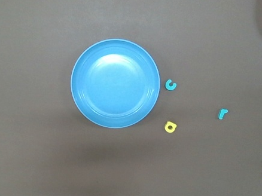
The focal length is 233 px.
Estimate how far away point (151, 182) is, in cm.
59.8
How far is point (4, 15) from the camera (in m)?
0.509
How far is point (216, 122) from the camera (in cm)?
55.5
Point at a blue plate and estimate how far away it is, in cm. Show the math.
Location: (115, 83)
Edge pixels: (70, 83), (160, 83)
Size in the image = 160 - 70 = 90 px
Real size ~ 20.0 cm
Distance from the camera = focal length * real size / size in the image = 233 * 20.0 / 90 = 51.8 cm
